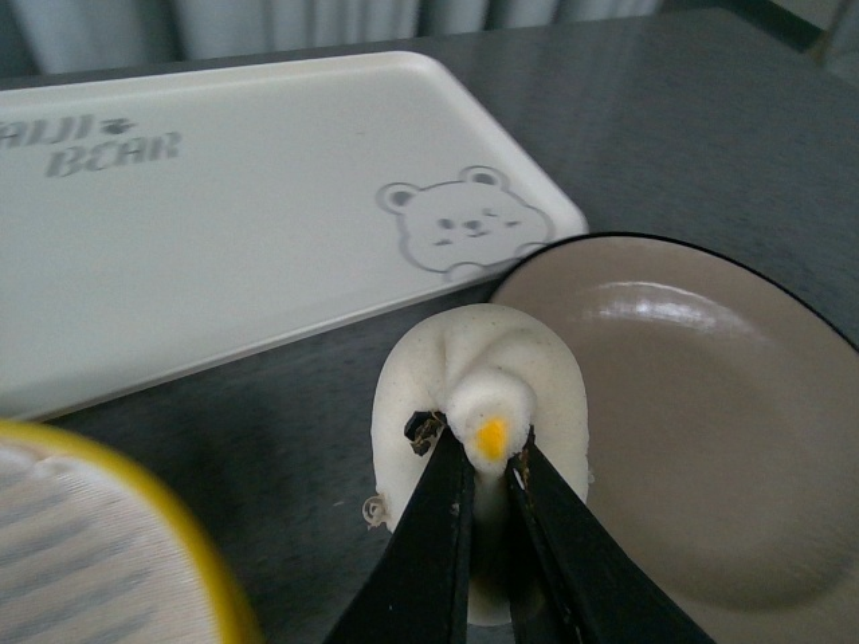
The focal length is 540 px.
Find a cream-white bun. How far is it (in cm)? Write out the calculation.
Pixel: (485, 365)
Opposite edges: (468, 617), (490, 305)
Apparent size = √((490 − 468)² + (617 − 305)²) = 313 px
Actual size ≈ 5.8 cm
Distance = focal length × actual size / apparent size = 540 × 5.8 / 313 = 10.0 cm
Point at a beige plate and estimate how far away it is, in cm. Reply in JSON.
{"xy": [722, 389], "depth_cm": 27.9}
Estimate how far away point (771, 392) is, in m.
0.279
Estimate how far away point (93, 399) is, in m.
0.239
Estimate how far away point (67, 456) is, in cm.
17.2
